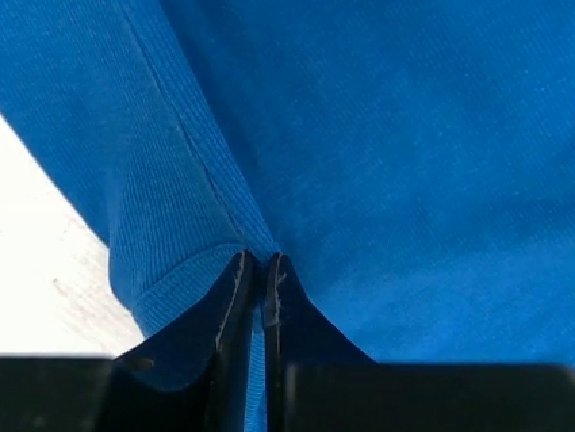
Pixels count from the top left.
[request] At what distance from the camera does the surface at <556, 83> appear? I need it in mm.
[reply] That's 160 millimetres.
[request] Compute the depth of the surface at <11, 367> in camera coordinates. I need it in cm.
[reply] About 3.3 centimetres from the camera.
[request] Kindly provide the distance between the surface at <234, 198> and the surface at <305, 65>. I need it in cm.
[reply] 4.6 centimetres
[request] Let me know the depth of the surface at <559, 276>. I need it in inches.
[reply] Close to 7.3 inches.
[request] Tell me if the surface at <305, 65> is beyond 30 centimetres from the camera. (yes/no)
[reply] No
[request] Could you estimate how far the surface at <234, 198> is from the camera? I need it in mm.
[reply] It's about 156 millimetres away.
